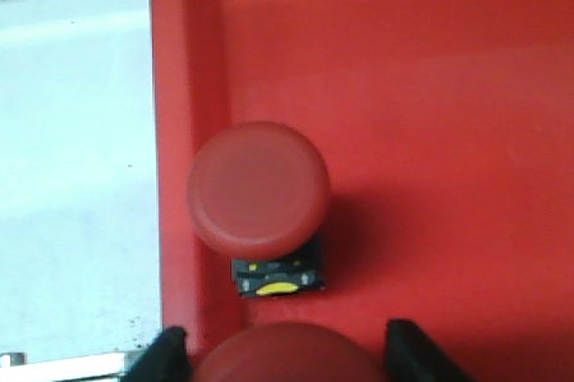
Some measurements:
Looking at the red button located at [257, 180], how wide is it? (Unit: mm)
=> 37 mm
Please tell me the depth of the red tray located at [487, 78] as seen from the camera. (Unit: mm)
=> 252 mm
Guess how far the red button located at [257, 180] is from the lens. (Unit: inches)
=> 6.5 in
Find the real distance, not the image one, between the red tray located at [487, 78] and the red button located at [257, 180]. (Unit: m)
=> 0.132 m
